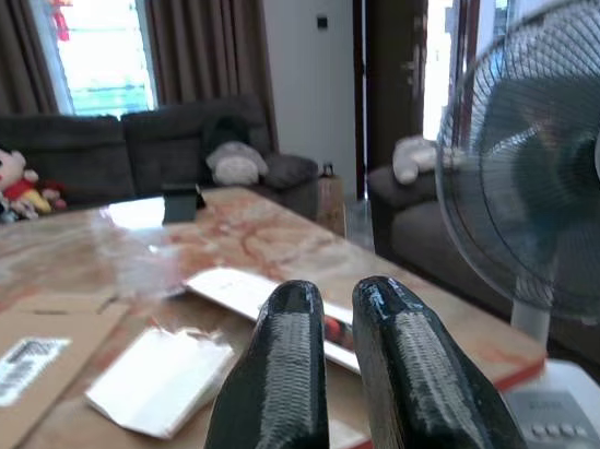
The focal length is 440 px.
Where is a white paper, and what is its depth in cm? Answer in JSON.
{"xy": [167, 374], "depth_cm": 37.1}
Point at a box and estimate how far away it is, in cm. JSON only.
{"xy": [12, 368], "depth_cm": 40.3}
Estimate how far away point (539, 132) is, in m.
0.45
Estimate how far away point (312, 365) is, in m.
0.06
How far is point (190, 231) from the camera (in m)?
0.80
